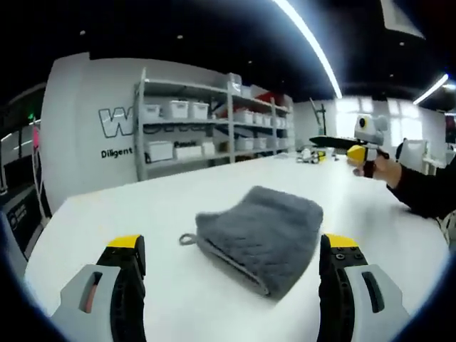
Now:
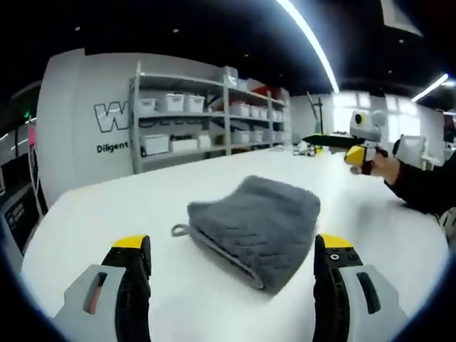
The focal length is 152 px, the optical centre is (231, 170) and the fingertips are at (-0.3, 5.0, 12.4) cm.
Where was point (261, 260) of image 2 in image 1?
[267, 268]
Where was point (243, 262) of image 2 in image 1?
[249, 270]
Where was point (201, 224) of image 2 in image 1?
[210, 235]
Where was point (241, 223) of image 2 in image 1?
[247, 233]
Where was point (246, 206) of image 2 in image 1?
[252, 217]
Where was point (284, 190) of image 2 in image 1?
[289, 201]
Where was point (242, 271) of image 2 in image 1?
[249, 278]
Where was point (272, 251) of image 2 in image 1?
[277, 259]
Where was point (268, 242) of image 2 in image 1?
[274, 251]
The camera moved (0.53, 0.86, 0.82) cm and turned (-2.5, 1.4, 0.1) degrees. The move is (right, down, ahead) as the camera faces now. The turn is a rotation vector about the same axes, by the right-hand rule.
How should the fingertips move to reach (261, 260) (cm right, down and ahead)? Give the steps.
Same point in image 1: (267, 268)
Lens distortion: too large to triangulate
Estimated depth ≈ 13.4 cm
Right of the camera ≈ 3.2 cm
Down from the camera ≈ 9.3 cm
From the fingertips = (right, down, depth) - fingertips = (3.2, 9.3, 13.4) - (-0.3, 5.0, 12.4) = (3.5, 4.3, 1.0) cm
Between the fingers? no
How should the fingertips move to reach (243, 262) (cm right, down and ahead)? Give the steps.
Same point in image 1: (249, 270)
Lens distortion: too large to triangulate
Estimated depth ≈ 13.9 cm
Right of the camera ≈ 1.3 cm
Down from the camera ≈ 9.8 cm
From the fingertips = (right, down, depth) - fingertips = (1.3, 9.8, 13.9) - (-0.3, 5.0, 12.4) = (1.6, 4.8, 1.5) cm
Between the fingers? no
